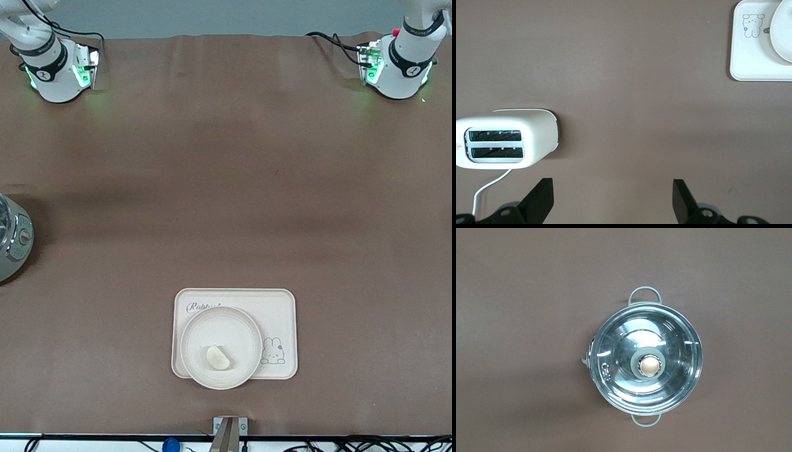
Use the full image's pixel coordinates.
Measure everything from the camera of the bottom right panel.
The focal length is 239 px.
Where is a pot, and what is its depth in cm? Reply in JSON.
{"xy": [645, 365], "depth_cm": 44.2}
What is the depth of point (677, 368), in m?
0.536
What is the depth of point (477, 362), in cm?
62.6
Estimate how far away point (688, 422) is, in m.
0.668
